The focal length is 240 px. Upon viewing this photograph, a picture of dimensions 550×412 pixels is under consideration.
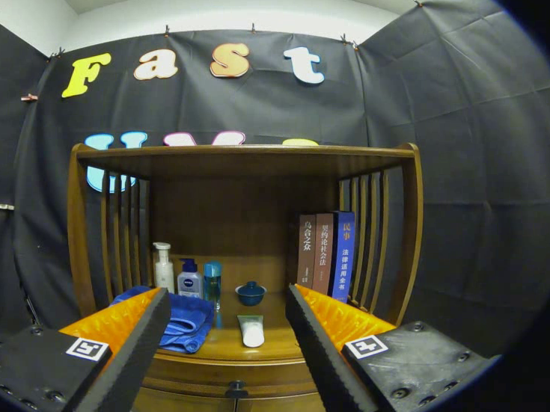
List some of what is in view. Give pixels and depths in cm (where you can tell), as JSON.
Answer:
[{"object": "white tube", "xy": [253, 330], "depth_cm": 39.9}, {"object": "wooden cabinet", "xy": [244, 226], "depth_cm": 66.9}, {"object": "dark knob", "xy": [236, 387]}, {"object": "folded blue towel", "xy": [185, 324], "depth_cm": 35.4}, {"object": "small blue lidded bowl", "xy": [251, 293], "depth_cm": 55.0}]

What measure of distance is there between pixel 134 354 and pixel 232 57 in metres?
1.488

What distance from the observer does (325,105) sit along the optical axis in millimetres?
1172

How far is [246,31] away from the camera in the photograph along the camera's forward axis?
117.9 centimetres

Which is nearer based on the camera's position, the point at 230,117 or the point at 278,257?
the point at 278,257

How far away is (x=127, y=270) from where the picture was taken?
472mm

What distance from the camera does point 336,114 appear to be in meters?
1.173

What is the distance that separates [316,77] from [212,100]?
0.607m

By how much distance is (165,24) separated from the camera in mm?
1119

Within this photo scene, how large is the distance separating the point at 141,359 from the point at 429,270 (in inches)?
40.62

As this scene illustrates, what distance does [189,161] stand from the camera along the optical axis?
0.377 m

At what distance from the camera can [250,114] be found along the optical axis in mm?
1104

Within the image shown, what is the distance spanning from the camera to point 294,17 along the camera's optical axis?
4.227 feet

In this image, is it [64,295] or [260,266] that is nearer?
[260,266]

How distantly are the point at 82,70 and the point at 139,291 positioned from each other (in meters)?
1.522

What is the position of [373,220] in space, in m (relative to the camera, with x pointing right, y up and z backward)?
(0.217, -0.037, -0.506)

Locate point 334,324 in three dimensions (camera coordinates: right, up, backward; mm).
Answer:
(29, -61, -97)

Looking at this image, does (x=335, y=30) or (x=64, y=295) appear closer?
(x=64, y=295)
